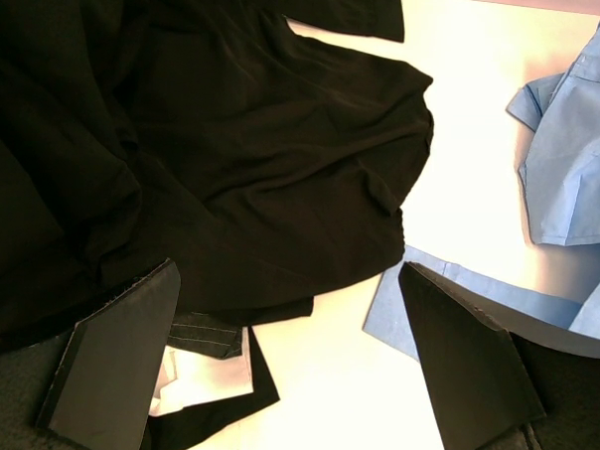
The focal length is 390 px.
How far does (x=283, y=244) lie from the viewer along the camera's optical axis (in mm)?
362

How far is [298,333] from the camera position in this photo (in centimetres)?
35.1

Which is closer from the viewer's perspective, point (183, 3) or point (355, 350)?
point (355, 350)

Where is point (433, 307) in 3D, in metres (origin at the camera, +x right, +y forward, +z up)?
(0.041, 0.119, -0.025)

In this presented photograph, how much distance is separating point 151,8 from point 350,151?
0.26 metres

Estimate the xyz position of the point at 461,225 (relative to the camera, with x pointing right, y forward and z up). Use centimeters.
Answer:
(18.1, 43.5, -0.1)

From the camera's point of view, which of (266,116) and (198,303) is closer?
(198,303)

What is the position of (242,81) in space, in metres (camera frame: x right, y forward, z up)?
(-0.060, 0.407, 0.151)

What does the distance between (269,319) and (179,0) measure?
1.160 ft

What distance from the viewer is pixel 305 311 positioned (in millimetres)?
350

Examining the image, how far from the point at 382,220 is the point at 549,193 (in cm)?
19.2

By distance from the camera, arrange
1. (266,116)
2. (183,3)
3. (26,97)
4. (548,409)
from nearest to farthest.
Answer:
1. (548,409)
2. (26,97)
3. (266,116)
4. (183,3)

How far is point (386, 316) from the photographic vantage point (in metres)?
0.37

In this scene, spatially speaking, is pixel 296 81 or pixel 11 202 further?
pixel 296 81

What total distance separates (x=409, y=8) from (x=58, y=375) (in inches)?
26.74

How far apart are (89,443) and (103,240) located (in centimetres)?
22.6

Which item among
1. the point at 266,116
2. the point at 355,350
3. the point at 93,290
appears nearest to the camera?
the point at 93,290

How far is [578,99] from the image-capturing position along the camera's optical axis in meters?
0.47

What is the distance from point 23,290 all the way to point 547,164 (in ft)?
1.76

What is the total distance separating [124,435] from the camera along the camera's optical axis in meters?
0.10

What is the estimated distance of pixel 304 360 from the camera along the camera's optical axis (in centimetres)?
34.1

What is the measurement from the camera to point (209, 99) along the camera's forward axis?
375 millimetres

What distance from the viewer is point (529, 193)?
0.46m
